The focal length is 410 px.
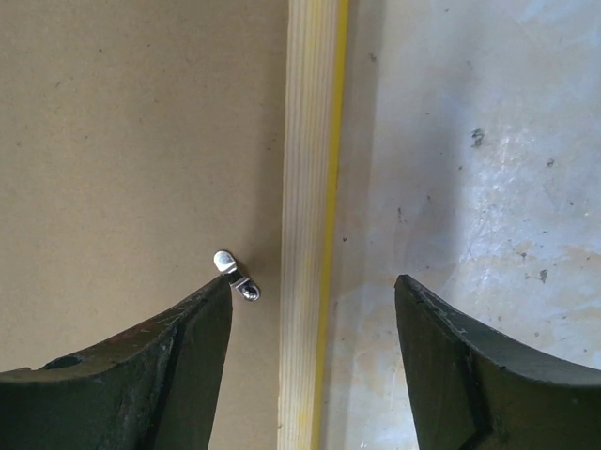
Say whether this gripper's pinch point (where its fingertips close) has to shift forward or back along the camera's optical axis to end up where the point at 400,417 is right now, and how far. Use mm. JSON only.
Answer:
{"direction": "forward", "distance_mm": 25}

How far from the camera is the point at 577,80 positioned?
4.81 inches

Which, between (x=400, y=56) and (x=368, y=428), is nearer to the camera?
(x=400, y=56)

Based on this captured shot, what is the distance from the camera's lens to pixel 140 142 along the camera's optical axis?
0.513 ft

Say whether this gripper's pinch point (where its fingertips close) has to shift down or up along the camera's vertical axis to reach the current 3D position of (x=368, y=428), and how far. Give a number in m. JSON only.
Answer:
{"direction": "down", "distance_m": 0.070}

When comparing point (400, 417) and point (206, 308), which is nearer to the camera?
point (206, 308)

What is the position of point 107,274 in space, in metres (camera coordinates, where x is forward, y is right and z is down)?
(0.176, -0.081, 0.021)

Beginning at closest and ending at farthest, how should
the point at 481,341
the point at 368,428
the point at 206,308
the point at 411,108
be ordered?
the point at 481,341 → the point at 206,308 → the point at 411,108 → the point at 368,428

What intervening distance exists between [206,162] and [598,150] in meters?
0.135

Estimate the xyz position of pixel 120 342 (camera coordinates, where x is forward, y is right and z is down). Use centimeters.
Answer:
(8.8, -3.8, 2.5)

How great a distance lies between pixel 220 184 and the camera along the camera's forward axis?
0.508 ft

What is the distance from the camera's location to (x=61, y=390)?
52 millimetres

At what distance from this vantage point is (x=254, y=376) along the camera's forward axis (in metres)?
0.178

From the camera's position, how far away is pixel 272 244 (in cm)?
15.7

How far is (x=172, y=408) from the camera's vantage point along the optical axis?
0.089 metres

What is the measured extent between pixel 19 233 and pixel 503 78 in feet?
0.655

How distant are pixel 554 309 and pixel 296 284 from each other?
0.321 feet

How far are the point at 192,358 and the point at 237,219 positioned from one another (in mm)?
66

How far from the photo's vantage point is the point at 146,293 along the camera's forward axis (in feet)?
0.576

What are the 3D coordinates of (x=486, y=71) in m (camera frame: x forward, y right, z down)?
(0.128, 0.060, -0.050)

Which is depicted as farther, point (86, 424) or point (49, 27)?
point (49, 27)

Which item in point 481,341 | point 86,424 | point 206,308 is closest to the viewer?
point 86,424

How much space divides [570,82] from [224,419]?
7.63 inches

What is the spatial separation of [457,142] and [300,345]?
100mm

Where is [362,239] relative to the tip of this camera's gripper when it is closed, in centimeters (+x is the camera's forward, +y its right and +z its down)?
(0.5, 1.9, -1.6)

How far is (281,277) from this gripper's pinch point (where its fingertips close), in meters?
0.017

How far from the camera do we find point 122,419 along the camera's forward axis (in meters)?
0.068
